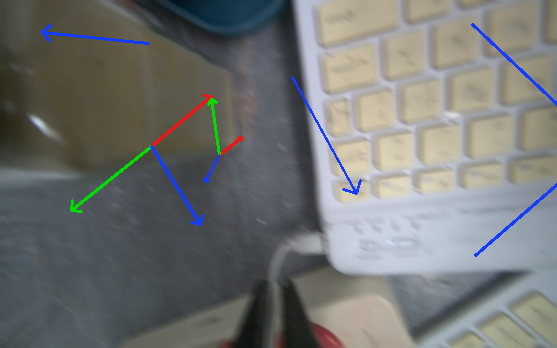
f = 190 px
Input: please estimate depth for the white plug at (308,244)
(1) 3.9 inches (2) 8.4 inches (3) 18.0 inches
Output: (1)
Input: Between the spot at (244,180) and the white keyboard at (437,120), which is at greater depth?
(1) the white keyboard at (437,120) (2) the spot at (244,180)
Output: (2)
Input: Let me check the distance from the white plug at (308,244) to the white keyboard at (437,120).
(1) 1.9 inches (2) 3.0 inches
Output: (2)
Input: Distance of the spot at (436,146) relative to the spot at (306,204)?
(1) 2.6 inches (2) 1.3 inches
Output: (1)
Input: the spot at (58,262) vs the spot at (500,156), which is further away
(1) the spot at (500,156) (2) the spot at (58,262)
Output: (2)
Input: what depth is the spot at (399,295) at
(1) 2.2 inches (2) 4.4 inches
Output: (2)
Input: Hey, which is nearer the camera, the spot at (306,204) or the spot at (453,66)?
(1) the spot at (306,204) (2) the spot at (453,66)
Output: (2)
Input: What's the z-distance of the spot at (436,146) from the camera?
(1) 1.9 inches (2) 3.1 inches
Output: (2)
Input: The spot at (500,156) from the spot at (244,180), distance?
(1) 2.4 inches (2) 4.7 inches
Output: (2)
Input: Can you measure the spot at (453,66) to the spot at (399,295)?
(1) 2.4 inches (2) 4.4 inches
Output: (2)
